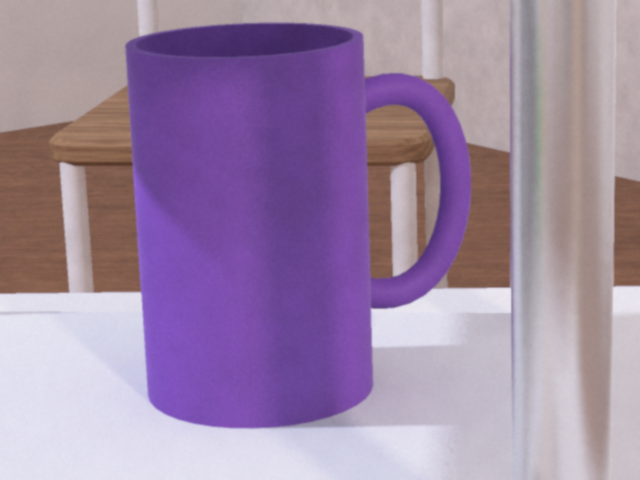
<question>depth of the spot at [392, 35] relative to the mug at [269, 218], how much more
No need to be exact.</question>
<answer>370 cm</answer>
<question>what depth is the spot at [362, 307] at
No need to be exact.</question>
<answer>52 cm</answer>
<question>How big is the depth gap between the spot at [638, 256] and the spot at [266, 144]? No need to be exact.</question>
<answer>256 cm</answer>
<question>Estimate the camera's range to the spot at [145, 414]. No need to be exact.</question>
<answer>52 cm</answer>
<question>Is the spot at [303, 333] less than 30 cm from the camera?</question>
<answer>No</answer>
